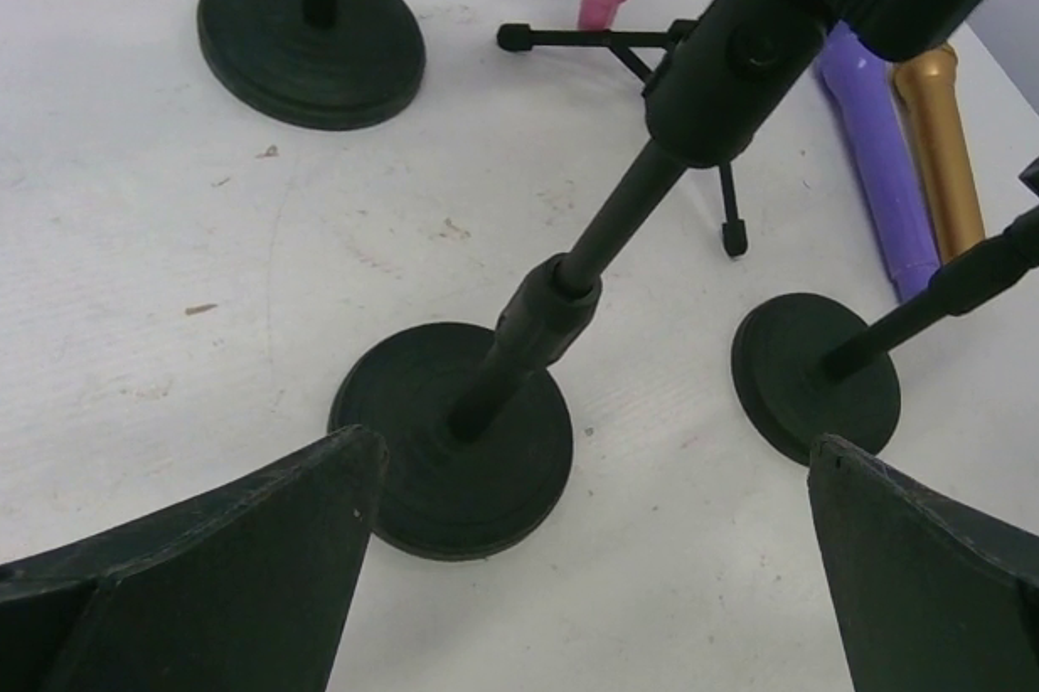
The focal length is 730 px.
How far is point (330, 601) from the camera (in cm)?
12.5
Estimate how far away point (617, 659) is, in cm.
32.6
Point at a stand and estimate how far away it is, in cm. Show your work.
Position in the image: (310, 39)
Edge pixels: (201, 40), (421, 40)
Span in the image = 421 - 201 = 220 px
Real span ~ 11.1 cm
Distance = focal length * real span / span in the image = 730 * 11.1 / 220 = 36.8 cm
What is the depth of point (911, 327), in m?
0.361
